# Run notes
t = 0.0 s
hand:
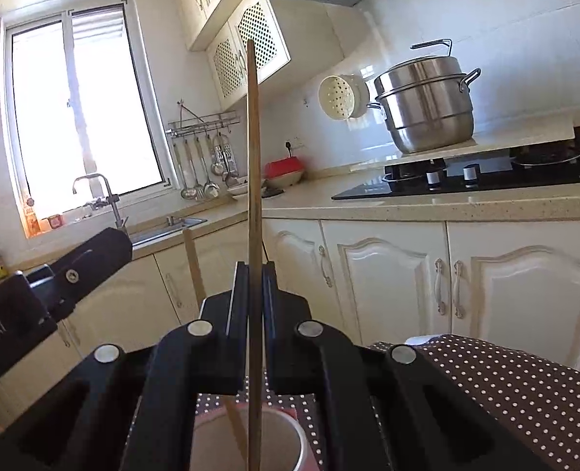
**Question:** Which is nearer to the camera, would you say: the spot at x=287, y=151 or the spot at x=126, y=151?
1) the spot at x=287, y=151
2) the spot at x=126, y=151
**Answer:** 2

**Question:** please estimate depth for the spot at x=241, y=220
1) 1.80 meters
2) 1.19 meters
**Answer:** 2

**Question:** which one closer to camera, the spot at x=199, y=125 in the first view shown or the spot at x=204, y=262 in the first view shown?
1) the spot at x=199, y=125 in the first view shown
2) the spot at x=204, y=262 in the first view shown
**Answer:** 2

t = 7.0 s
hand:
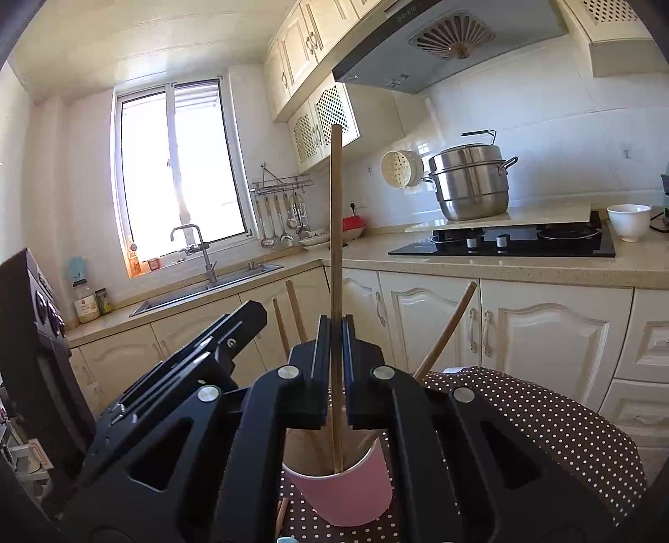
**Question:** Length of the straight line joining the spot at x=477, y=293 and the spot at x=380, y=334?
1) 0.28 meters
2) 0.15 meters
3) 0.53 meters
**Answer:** 3

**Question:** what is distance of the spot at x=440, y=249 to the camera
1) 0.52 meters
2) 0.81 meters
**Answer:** 2

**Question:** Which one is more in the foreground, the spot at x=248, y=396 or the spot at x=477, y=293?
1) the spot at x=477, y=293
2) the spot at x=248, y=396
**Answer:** 2

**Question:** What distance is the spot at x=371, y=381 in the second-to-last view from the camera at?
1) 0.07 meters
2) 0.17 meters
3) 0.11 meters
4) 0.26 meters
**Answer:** 1

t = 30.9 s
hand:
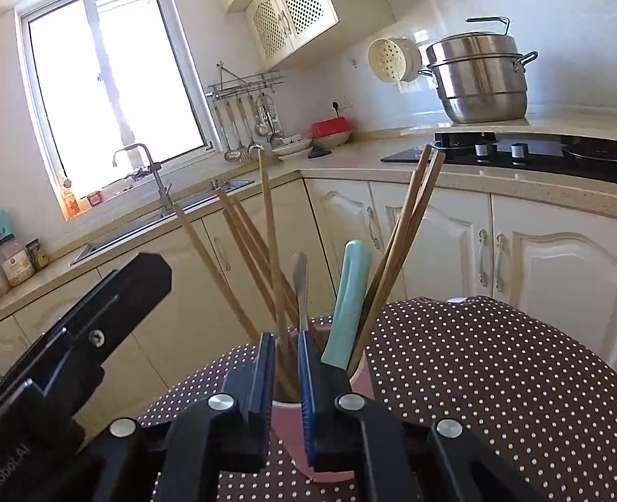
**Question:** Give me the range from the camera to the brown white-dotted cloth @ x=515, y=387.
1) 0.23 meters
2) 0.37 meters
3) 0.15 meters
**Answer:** 1

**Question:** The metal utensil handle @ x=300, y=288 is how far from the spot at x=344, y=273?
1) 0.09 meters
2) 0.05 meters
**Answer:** 2

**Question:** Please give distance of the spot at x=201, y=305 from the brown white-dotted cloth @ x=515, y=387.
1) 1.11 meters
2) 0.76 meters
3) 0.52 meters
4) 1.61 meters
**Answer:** 1

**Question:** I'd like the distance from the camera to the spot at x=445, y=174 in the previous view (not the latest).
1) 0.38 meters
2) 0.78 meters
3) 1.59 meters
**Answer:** 2

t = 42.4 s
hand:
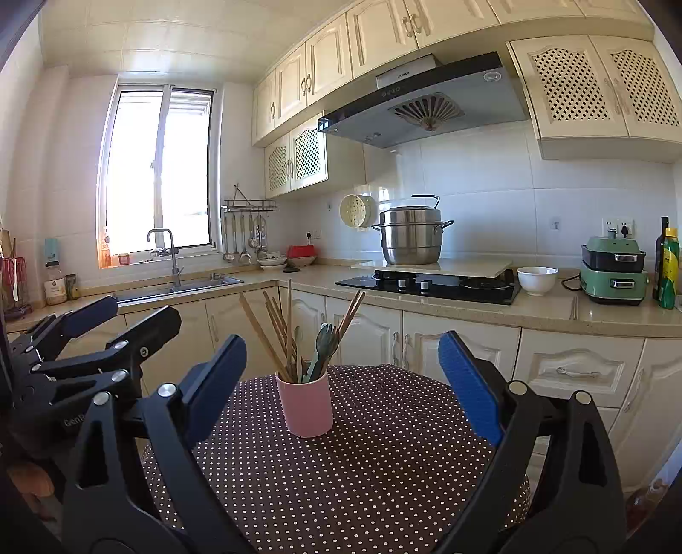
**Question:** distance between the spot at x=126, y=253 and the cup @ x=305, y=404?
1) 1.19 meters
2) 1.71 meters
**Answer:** 2

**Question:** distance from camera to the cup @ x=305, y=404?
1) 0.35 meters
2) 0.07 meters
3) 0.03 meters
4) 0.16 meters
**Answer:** 1

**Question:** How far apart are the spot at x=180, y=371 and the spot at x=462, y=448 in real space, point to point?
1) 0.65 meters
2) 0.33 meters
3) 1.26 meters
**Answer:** 3

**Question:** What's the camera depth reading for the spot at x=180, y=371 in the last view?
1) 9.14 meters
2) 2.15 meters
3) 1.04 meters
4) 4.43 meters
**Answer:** 3

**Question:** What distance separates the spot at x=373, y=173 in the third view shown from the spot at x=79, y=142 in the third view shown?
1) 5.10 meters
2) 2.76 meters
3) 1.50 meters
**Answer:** 3

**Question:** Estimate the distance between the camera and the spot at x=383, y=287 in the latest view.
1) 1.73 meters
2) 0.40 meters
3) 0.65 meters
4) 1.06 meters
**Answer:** 4

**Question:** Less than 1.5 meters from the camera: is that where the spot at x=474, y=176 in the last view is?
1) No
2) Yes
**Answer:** 2

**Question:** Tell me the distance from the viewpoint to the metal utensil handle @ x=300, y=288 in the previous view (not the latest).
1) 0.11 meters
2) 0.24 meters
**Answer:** 2

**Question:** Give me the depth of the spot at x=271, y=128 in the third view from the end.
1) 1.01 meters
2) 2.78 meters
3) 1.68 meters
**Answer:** 3

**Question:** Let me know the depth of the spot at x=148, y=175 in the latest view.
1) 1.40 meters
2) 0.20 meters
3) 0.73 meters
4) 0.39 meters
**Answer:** 1

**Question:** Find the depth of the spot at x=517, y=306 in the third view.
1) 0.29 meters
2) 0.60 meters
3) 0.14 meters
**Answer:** 2

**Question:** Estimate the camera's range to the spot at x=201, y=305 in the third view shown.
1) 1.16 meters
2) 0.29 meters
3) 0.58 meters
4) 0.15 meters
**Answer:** 1

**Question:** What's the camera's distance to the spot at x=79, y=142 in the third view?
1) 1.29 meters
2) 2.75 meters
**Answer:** 1

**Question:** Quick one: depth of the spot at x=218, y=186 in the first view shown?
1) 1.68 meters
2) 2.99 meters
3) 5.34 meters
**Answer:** 1

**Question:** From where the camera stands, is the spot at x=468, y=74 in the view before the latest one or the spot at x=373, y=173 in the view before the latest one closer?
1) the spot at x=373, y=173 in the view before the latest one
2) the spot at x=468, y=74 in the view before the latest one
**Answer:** 2

